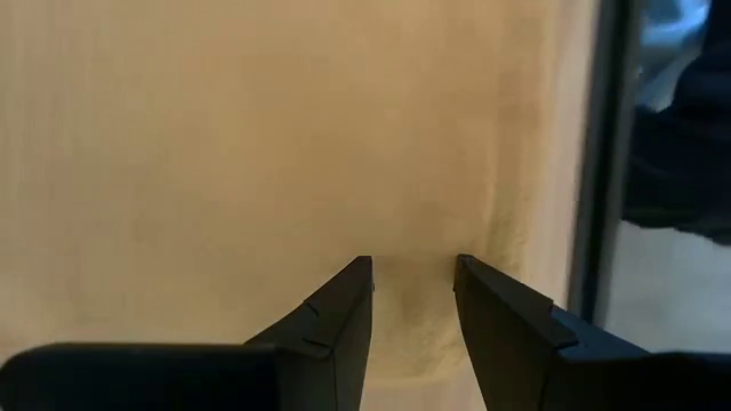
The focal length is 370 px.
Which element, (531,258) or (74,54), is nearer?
(74,54)

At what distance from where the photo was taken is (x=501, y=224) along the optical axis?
0.399 ft

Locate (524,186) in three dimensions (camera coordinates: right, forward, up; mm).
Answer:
(52, 122, 7)

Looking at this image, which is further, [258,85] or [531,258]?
[531,258]

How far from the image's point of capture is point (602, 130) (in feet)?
0.412

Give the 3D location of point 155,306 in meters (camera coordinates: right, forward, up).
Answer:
(-0.063, 0.108, -0.029)

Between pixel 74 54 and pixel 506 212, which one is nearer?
pixel 74 54

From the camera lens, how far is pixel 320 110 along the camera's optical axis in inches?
4.19

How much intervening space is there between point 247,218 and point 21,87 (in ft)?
0.210

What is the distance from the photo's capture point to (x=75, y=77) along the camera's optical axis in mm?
94

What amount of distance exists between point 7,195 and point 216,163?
0.054 metres

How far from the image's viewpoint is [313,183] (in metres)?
0.110

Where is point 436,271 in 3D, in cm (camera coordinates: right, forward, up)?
(2.2, 11.9, -2.0)

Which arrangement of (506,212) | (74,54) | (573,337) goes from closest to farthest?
(573,337), (74,54), (506,212)

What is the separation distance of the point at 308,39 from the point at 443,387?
121mm

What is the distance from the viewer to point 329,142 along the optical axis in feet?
0.356

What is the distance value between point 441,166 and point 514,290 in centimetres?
4.7

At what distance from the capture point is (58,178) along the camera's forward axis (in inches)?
3.84

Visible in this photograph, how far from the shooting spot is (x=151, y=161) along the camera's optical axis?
101mm

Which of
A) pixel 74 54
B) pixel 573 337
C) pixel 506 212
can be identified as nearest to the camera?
pixel 573 337

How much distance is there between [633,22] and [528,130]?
0.051 metres

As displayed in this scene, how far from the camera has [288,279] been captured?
0.113m

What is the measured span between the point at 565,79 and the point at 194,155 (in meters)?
0.117
